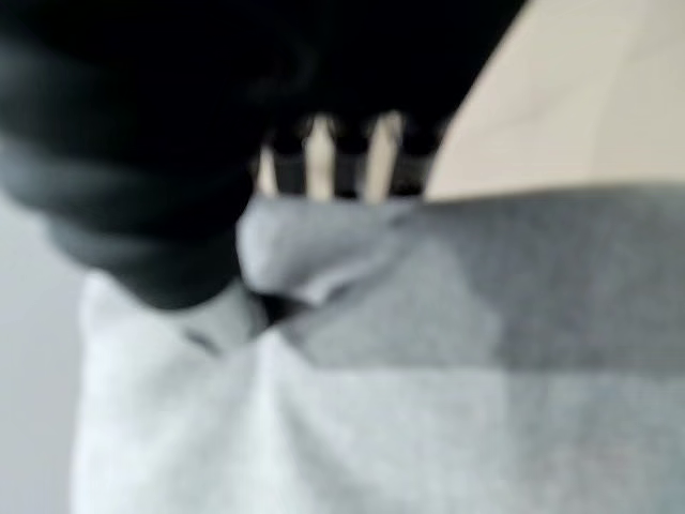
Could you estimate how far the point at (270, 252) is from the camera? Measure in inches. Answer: around 4.5 inches
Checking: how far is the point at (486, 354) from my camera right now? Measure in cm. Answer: around 9.1 centimeters
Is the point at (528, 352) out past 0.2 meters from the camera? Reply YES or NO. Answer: NO
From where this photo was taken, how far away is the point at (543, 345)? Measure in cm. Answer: around 8.9 centimeters
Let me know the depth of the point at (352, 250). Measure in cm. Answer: around 10.9 centimeters
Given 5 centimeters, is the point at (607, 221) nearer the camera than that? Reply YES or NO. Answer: NO
